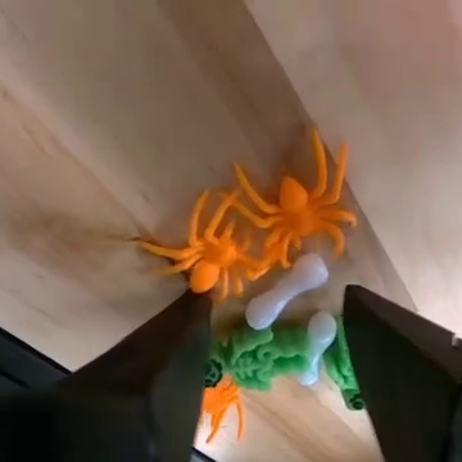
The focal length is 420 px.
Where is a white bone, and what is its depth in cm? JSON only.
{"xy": [306, 276], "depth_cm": 10.4}
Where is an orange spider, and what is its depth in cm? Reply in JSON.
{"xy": [303, 216], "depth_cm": 9.7}
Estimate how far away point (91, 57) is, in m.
0.074
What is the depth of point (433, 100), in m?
0.086
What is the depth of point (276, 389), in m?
0.133
